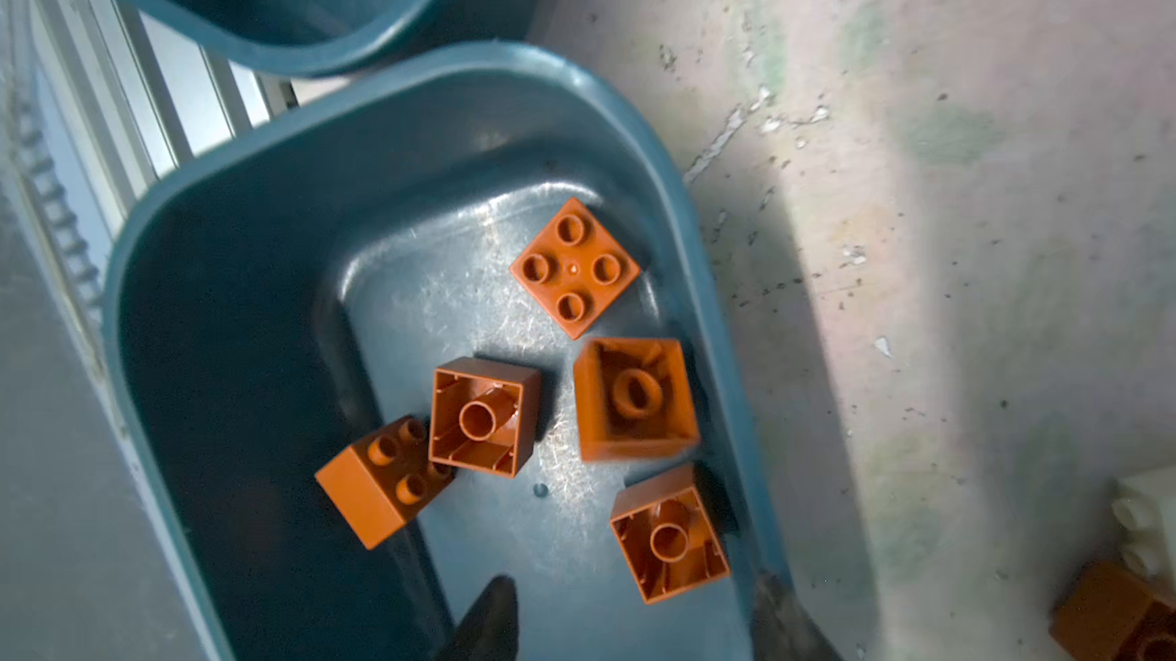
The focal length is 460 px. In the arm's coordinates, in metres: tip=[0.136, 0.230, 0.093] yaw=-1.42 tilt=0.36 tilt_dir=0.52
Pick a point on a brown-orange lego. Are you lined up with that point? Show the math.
Brown-orange lego: at (572, 266)
Where the gripper would land: (650, 450)
Error right in the picture: about -0.024 m
Error up in the picture: about 0.063 m
Picture right, in the arm's axes = (cos(yaw), sin(yaw)) = (cos(-1.42), sin(-1.42)) = (0.150, -0.989)
Picture up, in the arm's axes = (-sin(yaw), cos(yaw)) = (0.989, 0.150)
Move = error right * picture right + error up * picture up = -0.024 * (0.150, -0.989) + 0.063 * (0.989, 0.150) = (0.059, 0.033) m
Goal = tip + move = (0.136, 0.230) + (0.059, 0.033) = (0.195, 0.263) m
Length of the move = sqrt(0.059^2 + 0.033^2) = 0.068 m
Lined up (within 0.02 m)? 0.068 >= 0.02, so no
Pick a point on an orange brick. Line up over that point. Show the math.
Orange brick: at (636, 410)
Where the gripper would land: (650, 450)
Error right in the picture: about -0.001 m
Error up in the picture: about 0.023 m
Picture right, in the arm's axes = (cos(yaw), sin(yaw)) = (cos(-1.42), sin(-1.42)) = (0.150, -0.989)
Picture up, in the arm's axes = (-sin(yaw), cos(yaw)) = (0.989, 0.150)
Move = error right * picture right + error up * picture up = -0.001 * (0.150, -0.989) + 0.023 * (0.989, 0.150) = (0.023, 0.004) m
Goal = tip + move = (0.136, 0.230) + (0.023, 0.004) = (0.159, 0.234) m
Length of the move = sqrt(0.023^2 + 0.004^2) = 0.023 m
Already lined up (within 0.02 m)? 0.023 >= 0.02, so no
